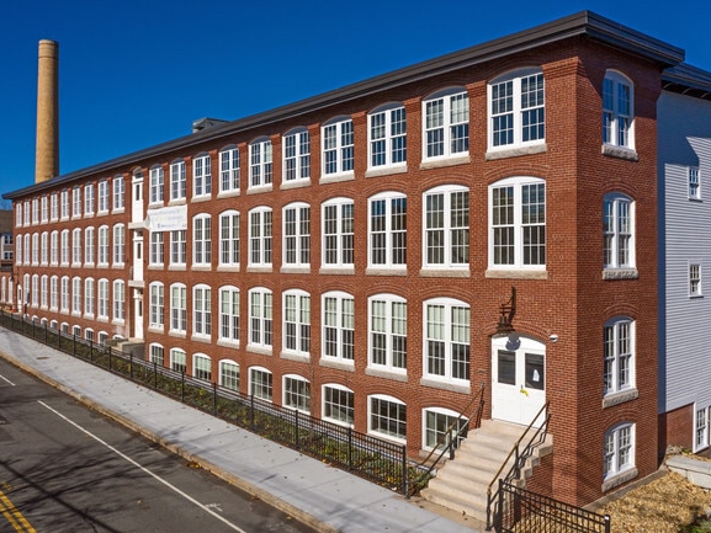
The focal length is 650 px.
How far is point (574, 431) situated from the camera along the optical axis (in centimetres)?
1693

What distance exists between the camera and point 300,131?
25.8m

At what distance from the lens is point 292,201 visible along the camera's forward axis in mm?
26178

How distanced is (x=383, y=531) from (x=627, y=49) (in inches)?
562

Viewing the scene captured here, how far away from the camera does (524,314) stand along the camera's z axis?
59.3ft

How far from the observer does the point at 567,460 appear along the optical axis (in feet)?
55.7

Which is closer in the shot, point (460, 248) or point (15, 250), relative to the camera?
point (460, 248)

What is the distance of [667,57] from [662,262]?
6.25 meters

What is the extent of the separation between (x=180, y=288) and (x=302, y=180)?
11781mm

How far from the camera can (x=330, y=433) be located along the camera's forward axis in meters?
23.1

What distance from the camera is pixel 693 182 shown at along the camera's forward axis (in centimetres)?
2263

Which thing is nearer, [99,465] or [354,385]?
[99,465]

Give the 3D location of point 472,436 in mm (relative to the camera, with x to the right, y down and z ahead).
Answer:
(3280, 4771, 18372)

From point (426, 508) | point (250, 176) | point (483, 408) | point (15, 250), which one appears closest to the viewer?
point (426, 508)

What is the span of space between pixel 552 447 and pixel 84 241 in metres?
37.8

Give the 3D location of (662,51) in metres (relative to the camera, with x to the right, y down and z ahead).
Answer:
(8.77, -6.17, 18.87)

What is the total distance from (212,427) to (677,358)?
52.4ft

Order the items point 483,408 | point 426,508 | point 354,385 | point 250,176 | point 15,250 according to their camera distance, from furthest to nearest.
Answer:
point 15,250 → point 250,176 → point 354,385 → point 483,408 → point 426,508

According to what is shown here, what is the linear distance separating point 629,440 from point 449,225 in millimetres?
8162

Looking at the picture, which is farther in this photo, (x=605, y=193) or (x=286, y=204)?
(x=286, y=204)

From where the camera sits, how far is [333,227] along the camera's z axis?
2447 cm

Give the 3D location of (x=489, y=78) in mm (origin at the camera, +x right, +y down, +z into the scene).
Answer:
(3879, -5453, 18950)

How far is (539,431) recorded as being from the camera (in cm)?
1703
